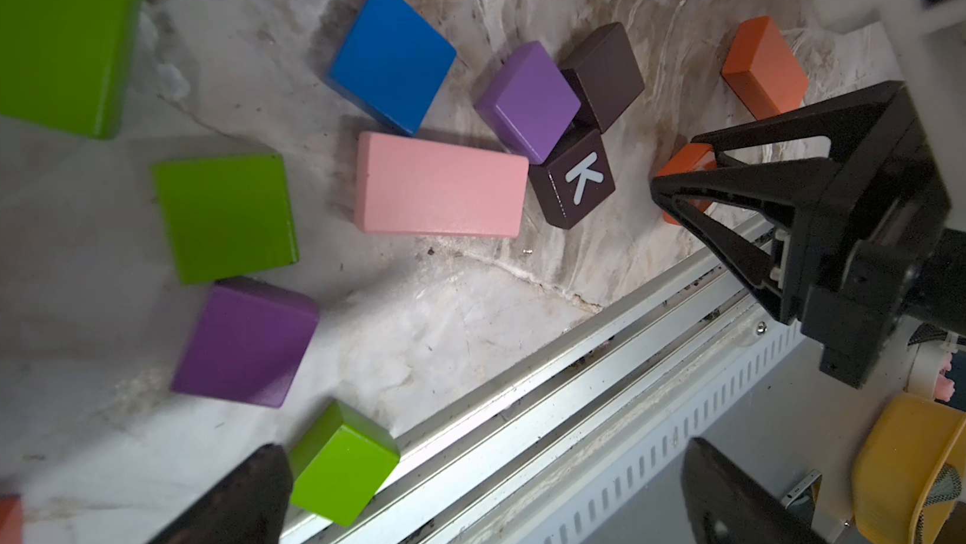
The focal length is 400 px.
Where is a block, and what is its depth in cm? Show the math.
Pixel: (226, 201)
Opposite edges: (216, 157), (236, 275)
Size in the image = sqrt((236 - 216)^2 + (275 - 157)^2) = 120 px
True size ≈ 3.0 cm
Depth = focal length * true size / size in the image = 400 * 3.0 / 120 = 10.0 cm
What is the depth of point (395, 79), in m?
0.119
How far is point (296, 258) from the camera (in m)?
0.116
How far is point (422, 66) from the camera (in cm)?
12.2
